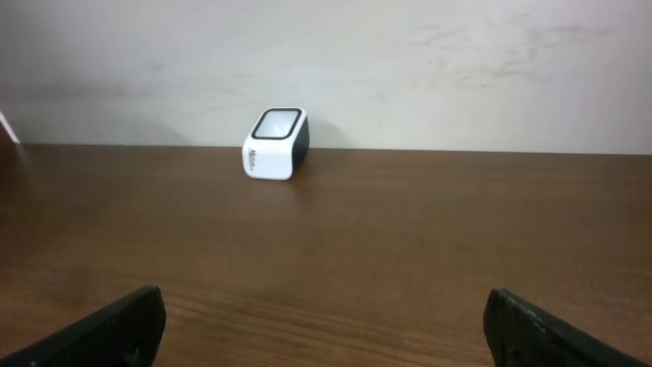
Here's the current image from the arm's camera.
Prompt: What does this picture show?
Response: It shows a robot gripper's view of a small white and black device on a brown wooden surface in front of a pale wall.

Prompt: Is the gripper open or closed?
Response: The gripper is open.

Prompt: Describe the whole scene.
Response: A small white and black box-shaped device with a grey panel on top sits on a brown wooden surface, close to a pale, slightly marked wall. Two black gripper fingers reach in from the lower left and lower right corners. The rest of the surface in view is mostly empty.

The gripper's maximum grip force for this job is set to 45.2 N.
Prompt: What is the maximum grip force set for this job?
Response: 45.2 N

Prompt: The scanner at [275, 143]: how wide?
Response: 4.7 inches.

